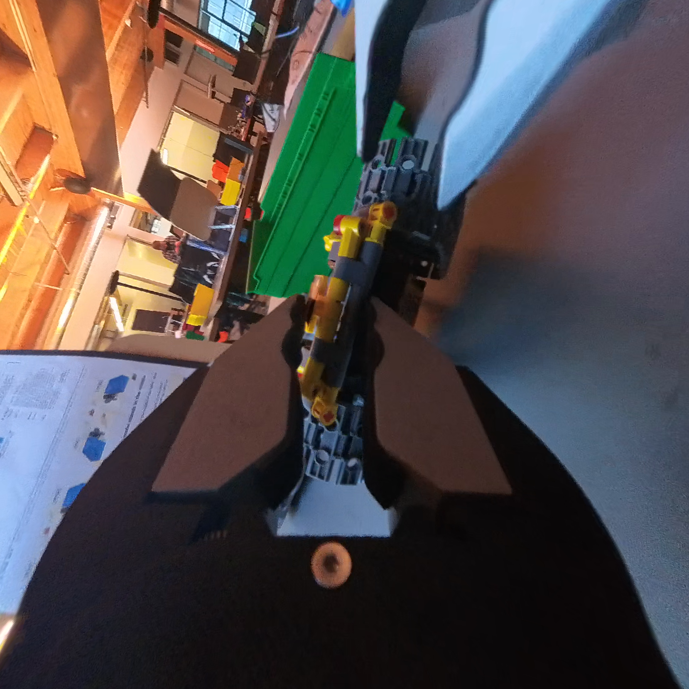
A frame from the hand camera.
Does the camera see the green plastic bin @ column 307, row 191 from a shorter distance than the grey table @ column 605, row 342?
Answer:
Nope.
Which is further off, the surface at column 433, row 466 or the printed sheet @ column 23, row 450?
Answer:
The printed sheet @ column 23, row 450.
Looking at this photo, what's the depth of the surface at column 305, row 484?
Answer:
~39.3 centimeters.
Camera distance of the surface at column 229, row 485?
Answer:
~6.5 centimeters.
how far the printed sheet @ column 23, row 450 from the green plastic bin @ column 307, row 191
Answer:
~48.7 centimeters.
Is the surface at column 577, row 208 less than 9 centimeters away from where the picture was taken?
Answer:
Nope.
